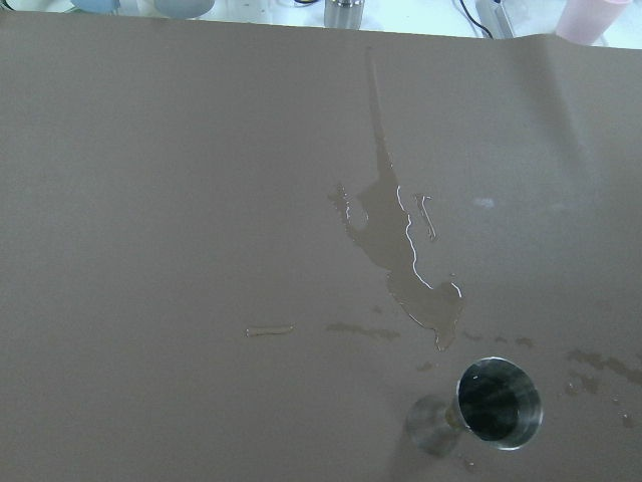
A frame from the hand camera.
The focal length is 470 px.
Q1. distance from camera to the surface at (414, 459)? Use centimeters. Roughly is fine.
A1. 34 centimeters.

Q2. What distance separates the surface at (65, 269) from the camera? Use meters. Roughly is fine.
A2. 0.39 meters.

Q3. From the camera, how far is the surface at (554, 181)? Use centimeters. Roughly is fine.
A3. 47 centimeters.

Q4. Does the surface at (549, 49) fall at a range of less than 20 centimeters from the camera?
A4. No.

